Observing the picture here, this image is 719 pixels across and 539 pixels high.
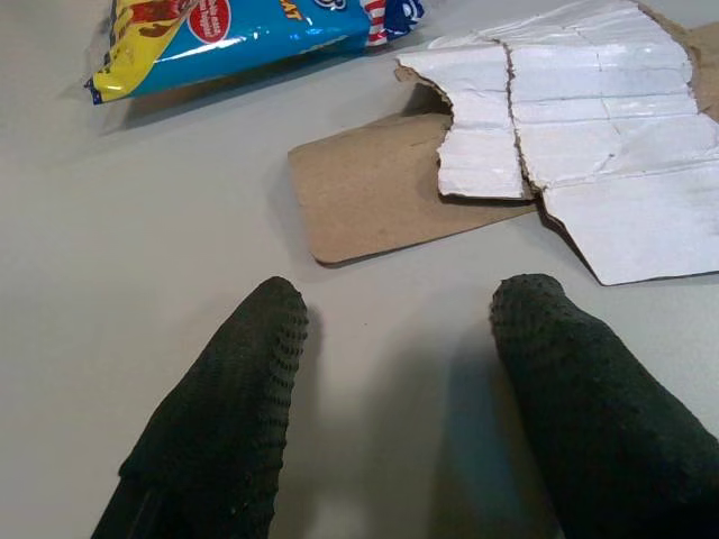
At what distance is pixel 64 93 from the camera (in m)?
0.238

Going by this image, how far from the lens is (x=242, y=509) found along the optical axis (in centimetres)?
6.5

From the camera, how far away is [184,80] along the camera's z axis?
0.185m

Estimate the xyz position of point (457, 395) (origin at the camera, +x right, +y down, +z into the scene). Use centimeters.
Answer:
(2.0, 2.7, 9.7)

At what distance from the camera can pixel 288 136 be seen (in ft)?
0.556

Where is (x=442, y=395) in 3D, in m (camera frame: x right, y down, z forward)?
(0.017, 0.027, 0.097)

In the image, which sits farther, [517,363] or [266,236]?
[266,236]

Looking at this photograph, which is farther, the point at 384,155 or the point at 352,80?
the point at 352,80

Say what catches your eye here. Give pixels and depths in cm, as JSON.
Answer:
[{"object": "torn cardboard", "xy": [393, 191], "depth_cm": 13.1}]

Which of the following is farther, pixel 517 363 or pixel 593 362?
pixel 517 363

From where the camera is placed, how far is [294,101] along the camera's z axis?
0.607 feet

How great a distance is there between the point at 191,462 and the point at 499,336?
6.8 centimetres

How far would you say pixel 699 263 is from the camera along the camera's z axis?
0.335 ft

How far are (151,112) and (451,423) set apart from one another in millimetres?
190

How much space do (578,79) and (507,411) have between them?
0.101m

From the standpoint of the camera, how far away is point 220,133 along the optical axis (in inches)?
7.14

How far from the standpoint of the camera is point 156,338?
120 millimetres

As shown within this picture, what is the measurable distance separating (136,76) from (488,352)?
0.567 ft
